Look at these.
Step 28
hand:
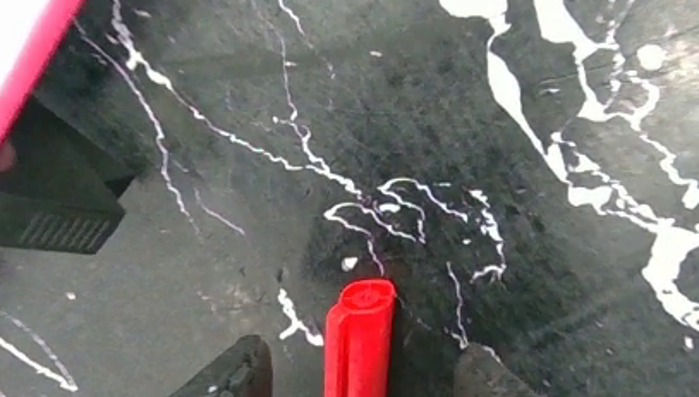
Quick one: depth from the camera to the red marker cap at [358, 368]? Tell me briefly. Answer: 157 millimetres or so.
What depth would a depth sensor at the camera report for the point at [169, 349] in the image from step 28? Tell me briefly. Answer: Estimated at 176 millimetres.
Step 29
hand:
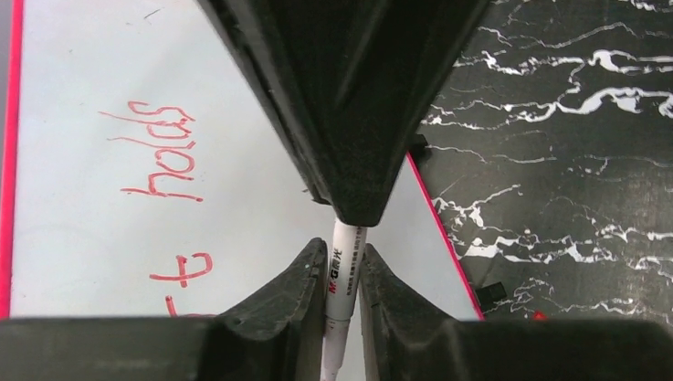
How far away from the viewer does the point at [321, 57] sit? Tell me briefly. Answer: Roughly 86 millimetres.
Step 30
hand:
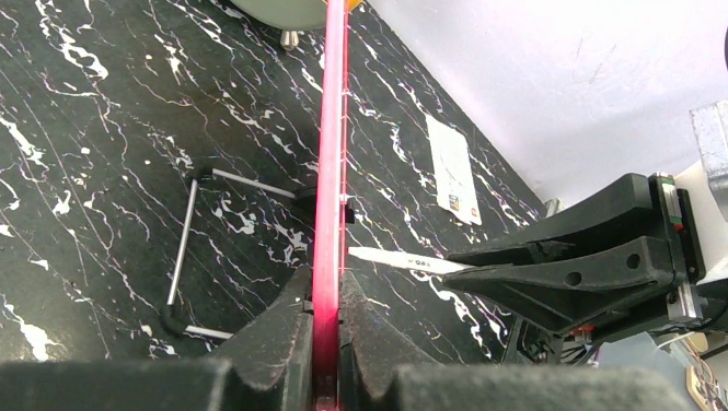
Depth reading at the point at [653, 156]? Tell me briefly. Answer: Somewhere near 789 millimetres.
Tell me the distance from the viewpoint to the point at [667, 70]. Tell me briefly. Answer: Close to 721 millimetres.
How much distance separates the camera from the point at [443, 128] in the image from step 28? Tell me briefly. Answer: About 148 millimetres from the camera.
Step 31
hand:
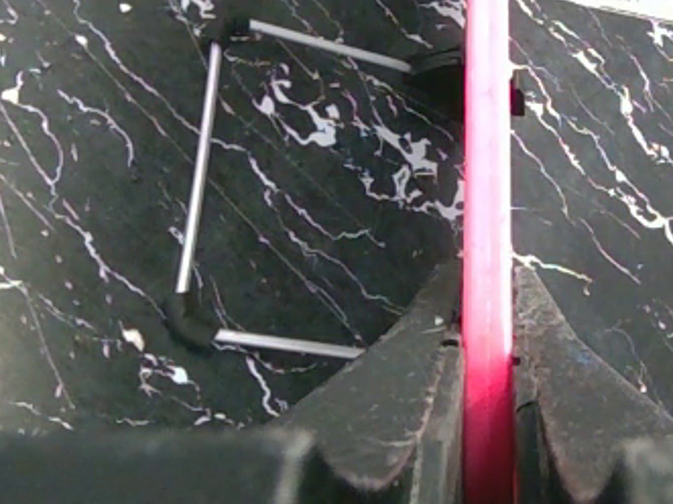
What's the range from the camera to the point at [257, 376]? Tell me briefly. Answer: 371 millimetres or so.
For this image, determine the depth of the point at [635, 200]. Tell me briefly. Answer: 515 millimetres, roughly.
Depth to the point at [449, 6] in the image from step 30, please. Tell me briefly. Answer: The depth is 802 millimetres.
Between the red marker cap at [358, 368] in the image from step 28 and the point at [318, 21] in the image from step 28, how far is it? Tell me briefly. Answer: About 71 millimetres, straight-line.
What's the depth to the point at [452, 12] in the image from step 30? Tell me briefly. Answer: I'd say 805 millimetres.
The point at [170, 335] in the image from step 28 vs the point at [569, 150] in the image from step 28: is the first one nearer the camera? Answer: Nope.
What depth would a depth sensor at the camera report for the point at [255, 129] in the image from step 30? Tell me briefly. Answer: Roughly 496 millimetres.
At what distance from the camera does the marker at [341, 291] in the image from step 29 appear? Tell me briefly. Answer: I'd say 124 millimetres.
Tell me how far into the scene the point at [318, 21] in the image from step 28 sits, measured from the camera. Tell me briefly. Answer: Around 146 millimetres.
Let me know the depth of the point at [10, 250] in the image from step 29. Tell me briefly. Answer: Roughly 196 millimetres.
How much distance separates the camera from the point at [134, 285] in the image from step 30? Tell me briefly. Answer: 333 millimetres or so.
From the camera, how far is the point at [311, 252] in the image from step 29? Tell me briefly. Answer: Depth: 124 millimetres.
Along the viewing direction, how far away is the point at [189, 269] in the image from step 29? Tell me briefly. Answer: That's 230 millimetres.
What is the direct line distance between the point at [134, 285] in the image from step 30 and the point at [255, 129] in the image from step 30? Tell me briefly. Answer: It's about 221 millimetres.
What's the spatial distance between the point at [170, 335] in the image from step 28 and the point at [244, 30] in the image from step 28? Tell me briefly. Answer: It comes to 73 millimetres.
